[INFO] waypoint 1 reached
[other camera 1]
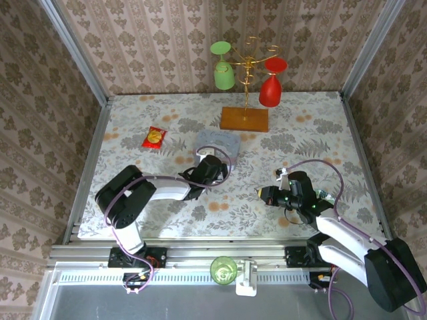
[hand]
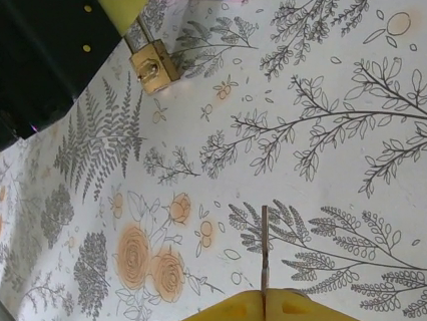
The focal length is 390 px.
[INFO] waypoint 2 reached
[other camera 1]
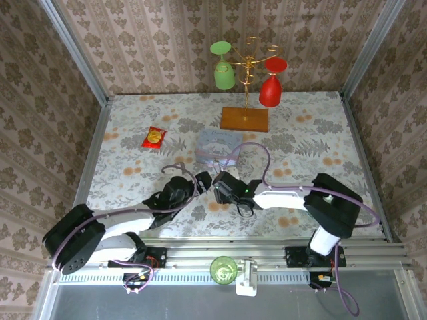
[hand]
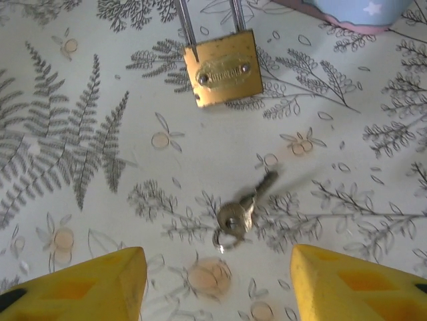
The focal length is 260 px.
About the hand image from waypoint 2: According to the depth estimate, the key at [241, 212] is 11.4 centimeters from the camera.
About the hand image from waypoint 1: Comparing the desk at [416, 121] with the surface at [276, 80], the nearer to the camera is the desk at [416, 121].
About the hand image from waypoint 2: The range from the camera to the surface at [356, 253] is 10.6 centimeters.
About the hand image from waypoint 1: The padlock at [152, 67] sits 23.4 centimeters from the camera.
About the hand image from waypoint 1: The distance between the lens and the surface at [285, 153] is 17.1 centimeters.
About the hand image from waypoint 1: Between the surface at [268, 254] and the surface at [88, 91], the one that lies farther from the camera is the surface at [88, 91].
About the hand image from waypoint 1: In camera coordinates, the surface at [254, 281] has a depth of 17.5 centimeters.
